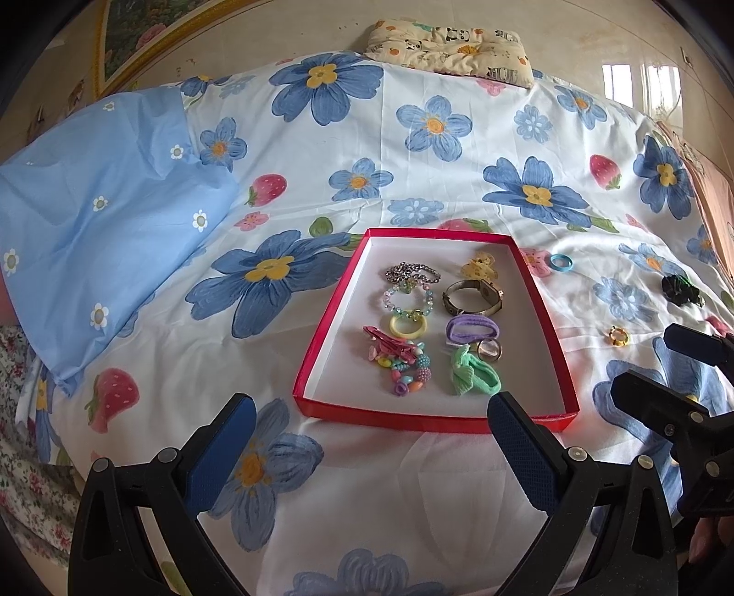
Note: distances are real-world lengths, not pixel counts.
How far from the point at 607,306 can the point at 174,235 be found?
2.503 ft

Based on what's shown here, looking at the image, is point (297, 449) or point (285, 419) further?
point (285, 419)

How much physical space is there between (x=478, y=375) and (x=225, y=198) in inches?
27.16

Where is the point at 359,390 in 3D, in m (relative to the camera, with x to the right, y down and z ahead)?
(-0.010, 0.063, 0.229)

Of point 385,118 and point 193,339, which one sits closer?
point 193,339

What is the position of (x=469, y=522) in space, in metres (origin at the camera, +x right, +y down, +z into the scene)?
(0.060, 0.130, 0.133)

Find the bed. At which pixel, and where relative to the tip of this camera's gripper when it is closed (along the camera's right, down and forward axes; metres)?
[413,151], offset (0.096, -0.411, 0.446)

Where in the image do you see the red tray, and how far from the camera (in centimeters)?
[321, 339], 24.9 centimeters

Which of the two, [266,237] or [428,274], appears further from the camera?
[266,237]

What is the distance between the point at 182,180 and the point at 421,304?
66.5cm

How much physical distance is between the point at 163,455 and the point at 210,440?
0.017 metres

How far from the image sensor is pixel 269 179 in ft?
2.089

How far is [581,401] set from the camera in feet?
0.595

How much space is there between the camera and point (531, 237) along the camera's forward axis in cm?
42.3

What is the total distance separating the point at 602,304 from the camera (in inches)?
11.07

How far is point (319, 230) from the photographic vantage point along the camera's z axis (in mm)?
530

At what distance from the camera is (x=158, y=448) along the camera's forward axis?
20.3 cm

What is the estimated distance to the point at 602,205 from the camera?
0.508 meters

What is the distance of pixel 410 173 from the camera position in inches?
23.64
